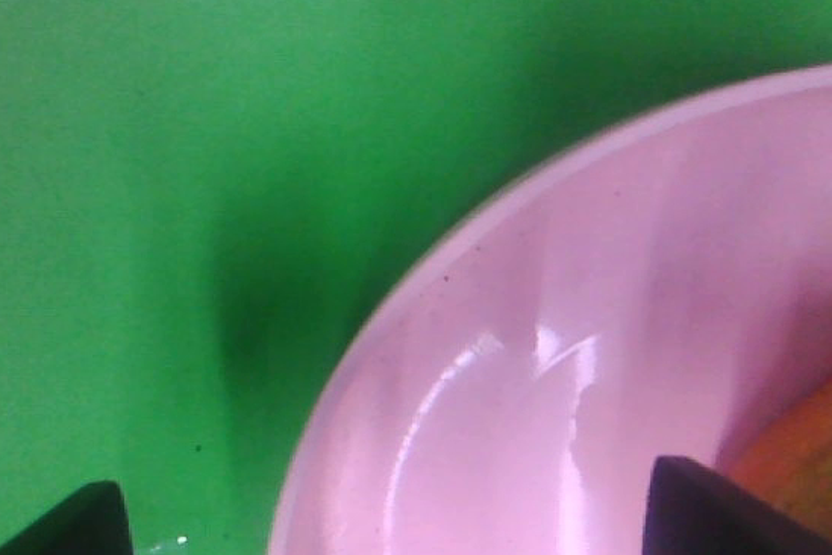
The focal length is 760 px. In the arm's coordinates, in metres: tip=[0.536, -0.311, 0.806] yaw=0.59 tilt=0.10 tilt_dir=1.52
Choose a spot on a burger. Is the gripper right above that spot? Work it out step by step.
Burger: pixel (808, 448)
Going straight down, the gripper lands at: (360, 449)
Gap right in the picture ≈ 0.085 m
Gap up in the picture ≈ 0.001 m
Picture right, in the arm's axes = (cos(yaw), sin(yaw)) = (cos(0.59), sin(0.59)) = (0.831, 0.556)
Picture up, in the arm's axes = (-sin(yaw), cos(yaw)) = (-0.556, 0.831)
Move = gap right × picture right + gap up × picture up = 0.085 × (0.831, 0.556) + 0.001 × (-0.556, 0.831) = (0.070, 0.048) m
Target = tip + move = (0.536, -0.311) + (0.070, 0.048) = (0.606, -0.263) m
Length of the move = √(0.070² + 0.048²) = 0.085 m
Lined up (within 0.02 m)? 0.085 ≥ 0.02, so no
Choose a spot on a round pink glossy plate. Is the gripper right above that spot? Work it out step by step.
Round pink glossy plate: pixel (494, 493)
Going straight down, the gripper lands at: (360, 449)
Gap right in the picture ≈ 0.027 m
Gap up in the picture ≈ -0.012 m
Picture right, in the arm's axes = (cos(yaw), sin(yaw)) = (cos(0.59), sin(0.59)) = (0.831, 0.556)
Picture up, in the arm's axes = (-sin(yaw), cos(yaw)) = (-0.556, 0.831)
Move = gap right × picture right + gap up × picture up = 0.027 × (0.831, 0.556) + (-0.012) × (-0.556, 0.831) = (0.029, 0.005) m
Target = tip + move = (0.536, -0.311) + (0.029, 0.005) = (0.565, -0.306) m
Length of the move = √(0.029² + 0.005²) = 0.029 m
Lined up (within 0.02 m)? 0.029 ≥ 0.02, so no
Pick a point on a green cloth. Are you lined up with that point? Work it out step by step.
Green cloth: pixel (68, 220)
Going straight down, the gripper lands at: (360, 449)
Gap right in the picture ≈ -0.052 m
Gap up in the picture ≈ 0.043 m
Picture right, in the arm's axes = (cos(yaw), sin(yaw)) = (cos(0.59), sin(0.59)) = (0.831, 0.556)
Picture up, in the arm's axes = (-sin(yaw), cos(yaw)) = (-0.556, 0.831)
Move = gap right × picture right + gap up × picture up = -0.052 × (0.831, 0.556) + 0.043 × (-0.556, 0.831) = (-0.067, 0.007) m
Target = tip + move = (0.536, -0.311) + (-0.067, 0.007) = (0.469, -0.304) m
Length of the move = √((-0.067)² + 0.007²) = 0.067 m
Lined up (within 0.02 m)? 0.067 ≥ 0.02, so no
